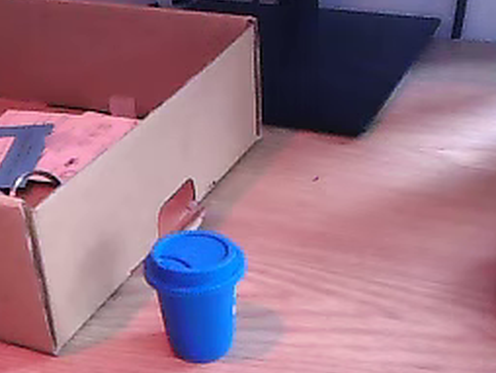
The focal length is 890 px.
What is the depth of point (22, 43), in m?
0.52
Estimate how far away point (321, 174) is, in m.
0.45
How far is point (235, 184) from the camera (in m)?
0.45
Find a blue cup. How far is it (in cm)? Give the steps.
Location: (194, 268)
Edge pixels: (195, 231), (195, 362)
Apparent size = 362 - 231 = 131 px
True size ≈ 4.9 cm
Depth = focal length · true size / apparent size = 890 · 4.9 / 131 = 33.3 cm
